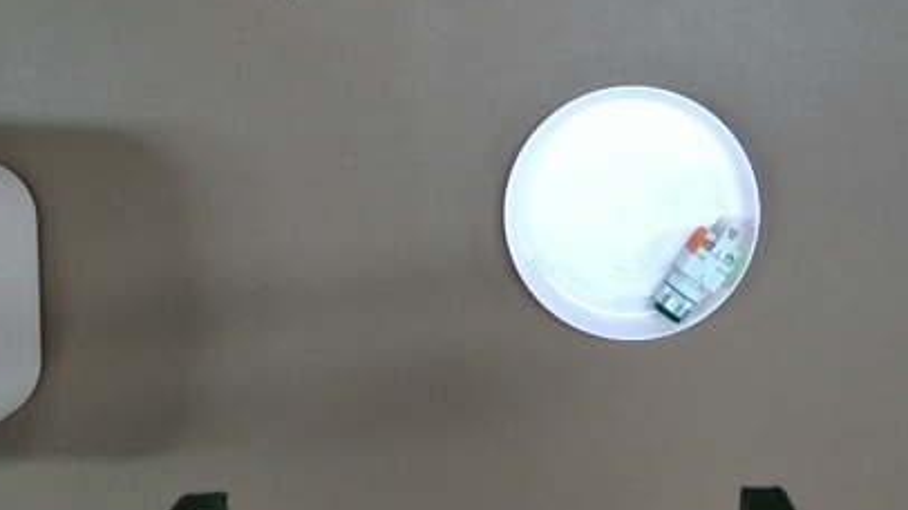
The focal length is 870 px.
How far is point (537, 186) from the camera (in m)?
0.639
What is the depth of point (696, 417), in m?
0.653
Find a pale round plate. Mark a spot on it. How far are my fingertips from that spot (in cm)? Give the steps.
Where the fingertips would meet: pixel (484, 506), depth ≈ 16.4 cm
Pale round plate: pixel (634, 166), depth ≈ 63.7 cm
Ahead = object depth - fingertip depth = 63.7 - 16.4 = 47.3 cm
Right of the fingertips ≈ 7.9 cm
Down from the fingertips ≈ -7.8 cm
Total distance = √(ahead² + right² + down²) = √(47.3² + 7.9² + (-7.8)²) = 48.6 cm
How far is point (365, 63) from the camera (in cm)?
63.8
